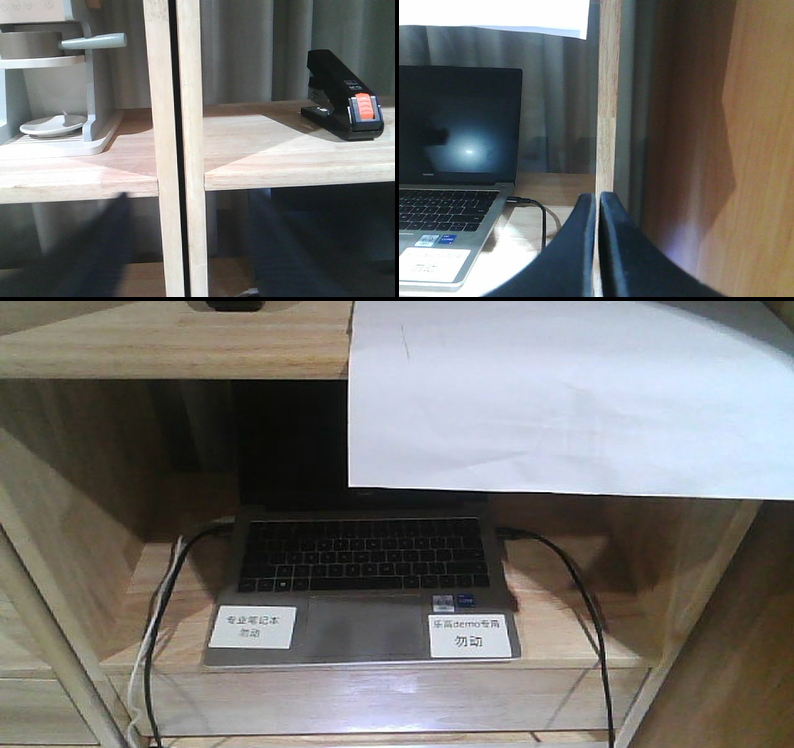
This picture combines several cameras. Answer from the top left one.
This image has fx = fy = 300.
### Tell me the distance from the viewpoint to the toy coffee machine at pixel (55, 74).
It's about 422 millimetres away.

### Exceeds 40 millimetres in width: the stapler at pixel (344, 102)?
Yes

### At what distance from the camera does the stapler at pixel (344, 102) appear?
About 338 millimetres.

